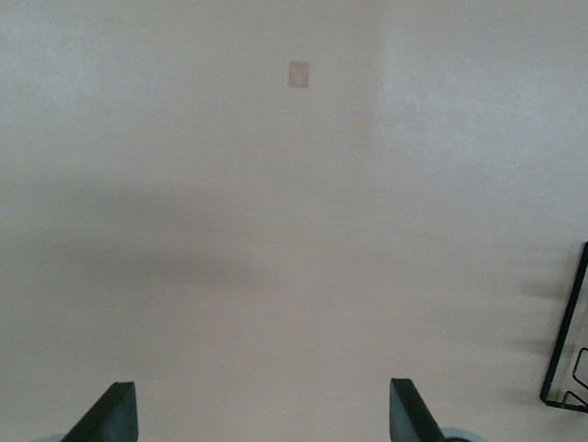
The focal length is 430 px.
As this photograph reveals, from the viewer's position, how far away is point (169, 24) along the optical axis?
50.3 cm

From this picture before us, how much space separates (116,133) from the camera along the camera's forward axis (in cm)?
52.6

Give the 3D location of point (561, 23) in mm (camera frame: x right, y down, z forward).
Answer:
(309, -228, 495)

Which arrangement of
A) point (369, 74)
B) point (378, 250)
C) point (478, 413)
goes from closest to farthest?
point (369, 74)
point (378, 250)
point (478, 413)

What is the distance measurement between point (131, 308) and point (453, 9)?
21.35 inches

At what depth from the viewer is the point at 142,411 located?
1.940ft

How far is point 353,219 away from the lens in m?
0.539

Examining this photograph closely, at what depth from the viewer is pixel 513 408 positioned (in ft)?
1.901

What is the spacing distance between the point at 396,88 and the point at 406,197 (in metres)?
0.132

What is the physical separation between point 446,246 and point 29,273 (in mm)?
544

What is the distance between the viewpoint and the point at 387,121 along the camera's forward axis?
518 millimetres

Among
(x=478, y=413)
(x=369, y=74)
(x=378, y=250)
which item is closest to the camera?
(x=369, y=74)

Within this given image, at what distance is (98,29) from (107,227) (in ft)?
0.784

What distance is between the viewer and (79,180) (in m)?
0.537

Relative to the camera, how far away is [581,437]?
585 millimetres

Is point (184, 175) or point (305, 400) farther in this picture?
point (305, 400)

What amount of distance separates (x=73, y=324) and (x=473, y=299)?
0.531 m

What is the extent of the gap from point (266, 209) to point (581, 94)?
40.2cm

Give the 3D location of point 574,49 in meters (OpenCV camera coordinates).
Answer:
(0.327, -0.200, 0.499)

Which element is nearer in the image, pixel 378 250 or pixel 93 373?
pixel 378 250

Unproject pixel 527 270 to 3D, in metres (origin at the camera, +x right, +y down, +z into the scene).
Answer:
(0.299, 0.064, 0.546)

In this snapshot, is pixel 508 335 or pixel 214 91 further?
pixel 508 335

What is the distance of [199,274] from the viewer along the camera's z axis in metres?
0.555
